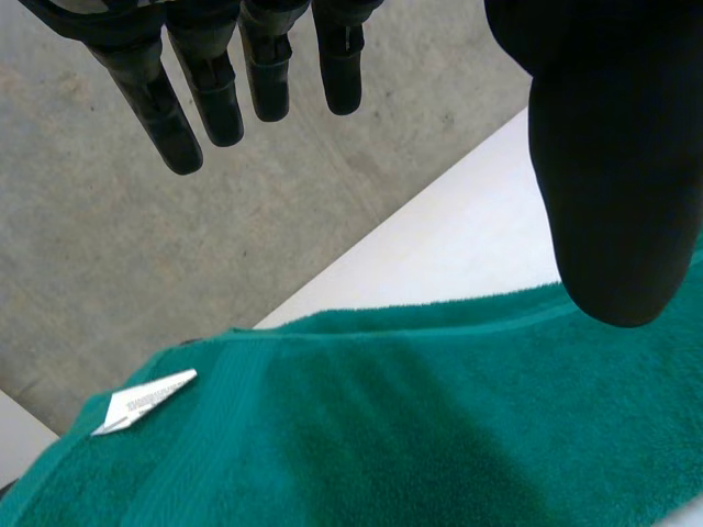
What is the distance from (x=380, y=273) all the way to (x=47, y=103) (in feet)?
1.555

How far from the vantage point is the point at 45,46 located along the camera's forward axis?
530 mm

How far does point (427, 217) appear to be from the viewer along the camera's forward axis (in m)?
0.629

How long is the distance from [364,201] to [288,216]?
0.132 meters

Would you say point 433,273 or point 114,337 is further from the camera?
point 114,337

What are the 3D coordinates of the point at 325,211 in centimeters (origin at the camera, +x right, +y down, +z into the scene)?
(-4.4, -9.1, 70.1)

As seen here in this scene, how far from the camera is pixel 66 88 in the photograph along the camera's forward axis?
54.5 cm

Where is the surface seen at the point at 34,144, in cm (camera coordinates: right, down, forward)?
(-40.3, -15.6, 54.2)

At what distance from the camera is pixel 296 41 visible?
2.105 feet

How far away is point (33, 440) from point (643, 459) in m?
0.655

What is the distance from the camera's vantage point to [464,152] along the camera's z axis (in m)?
0.782

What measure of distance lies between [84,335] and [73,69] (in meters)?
0.352

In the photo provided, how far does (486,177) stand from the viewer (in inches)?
24.83

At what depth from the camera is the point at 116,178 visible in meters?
0.582

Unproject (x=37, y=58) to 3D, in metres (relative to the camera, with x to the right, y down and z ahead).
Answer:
(-0.389, -0.258, 0.529)

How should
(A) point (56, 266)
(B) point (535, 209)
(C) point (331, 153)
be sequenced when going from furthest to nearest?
(C) point (331, 153), (A) point (56, 266), (B) point (535, 209)

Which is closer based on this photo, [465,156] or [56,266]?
[56,266]

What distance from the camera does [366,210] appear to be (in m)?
0.728

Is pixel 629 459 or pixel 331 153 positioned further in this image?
pixel 331 153

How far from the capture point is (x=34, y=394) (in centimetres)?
58.5

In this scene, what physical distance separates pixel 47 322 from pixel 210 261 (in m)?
0.226

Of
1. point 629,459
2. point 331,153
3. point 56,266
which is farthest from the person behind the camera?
point 331,153

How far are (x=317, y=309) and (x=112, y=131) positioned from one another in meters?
0.364
